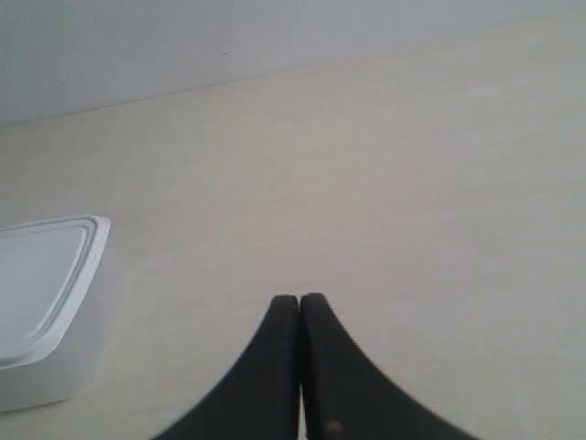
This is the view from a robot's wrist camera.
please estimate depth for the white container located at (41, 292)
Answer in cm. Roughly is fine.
31 cm.
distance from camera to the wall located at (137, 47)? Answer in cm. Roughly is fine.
65 cm.
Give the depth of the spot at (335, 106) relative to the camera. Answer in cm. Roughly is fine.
56 cm.
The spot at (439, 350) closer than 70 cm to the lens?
Yep.
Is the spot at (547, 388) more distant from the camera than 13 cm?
Yep.
